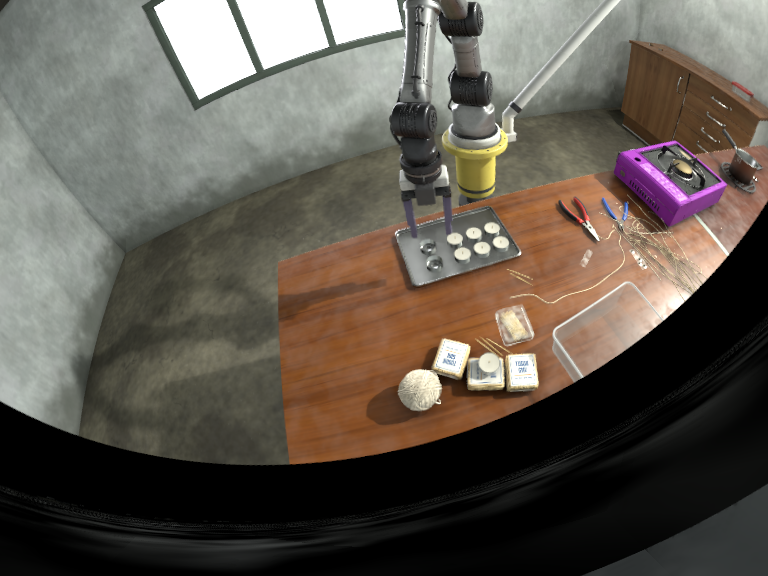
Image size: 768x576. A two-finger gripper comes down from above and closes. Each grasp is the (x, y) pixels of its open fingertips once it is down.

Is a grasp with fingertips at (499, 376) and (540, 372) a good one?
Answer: No

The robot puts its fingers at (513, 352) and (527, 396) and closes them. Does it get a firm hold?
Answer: Yes

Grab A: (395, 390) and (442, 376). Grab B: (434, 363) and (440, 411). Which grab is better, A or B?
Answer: A

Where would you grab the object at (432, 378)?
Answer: [[395, 399], [444, 382]]

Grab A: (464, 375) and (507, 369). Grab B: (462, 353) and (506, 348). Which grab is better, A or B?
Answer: A

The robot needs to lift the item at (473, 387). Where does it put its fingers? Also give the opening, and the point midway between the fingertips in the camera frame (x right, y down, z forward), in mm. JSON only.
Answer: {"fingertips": [[462, 373], [508, 372]], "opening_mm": 85, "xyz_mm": [182, 152, 559]}

